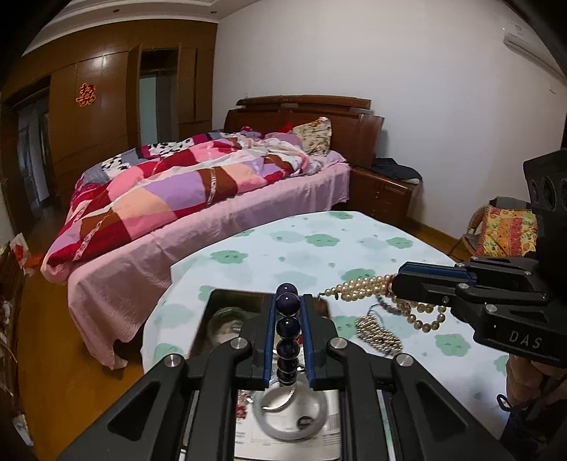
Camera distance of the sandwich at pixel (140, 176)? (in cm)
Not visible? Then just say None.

None

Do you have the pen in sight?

Nope

How big is the depth gap between point (331, 163) and the cloud-print tablecloth at pixel (319, 245)? (in cm)
Not visible? Then just say None.

118.8 cm

How far away does point (190, 312) sit from the point where this was shot? (in cm)

27.2 cm

